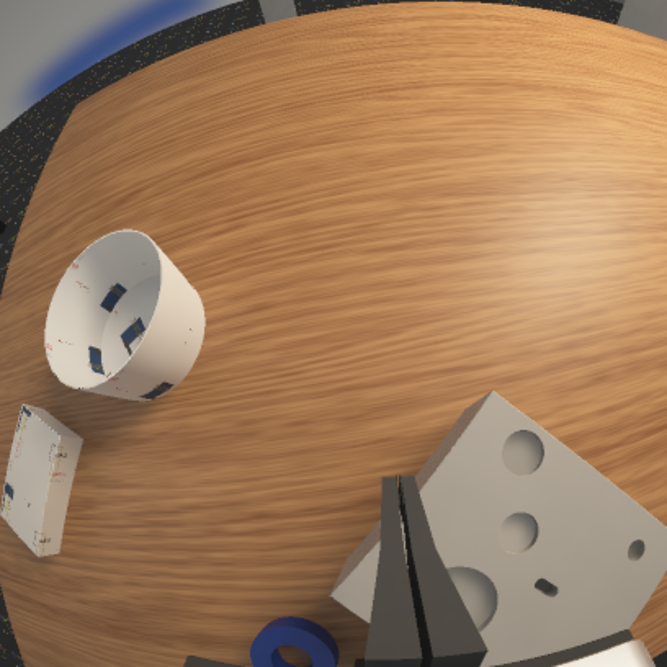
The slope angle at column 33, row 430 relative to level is 0 deg.
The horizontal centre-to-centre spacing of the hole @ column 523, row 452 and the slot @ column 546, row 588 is 8 cm.
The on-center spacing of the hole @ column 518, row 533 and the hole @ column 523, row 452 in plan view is 4 cm.
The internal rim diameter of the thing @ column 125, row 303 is 13 cm.
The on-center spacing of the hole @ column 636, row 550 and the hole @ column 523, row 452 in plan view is 10 cm.
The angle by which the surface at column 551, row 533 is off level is 0 deg.
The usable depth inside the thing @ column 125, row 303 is 7 cm.
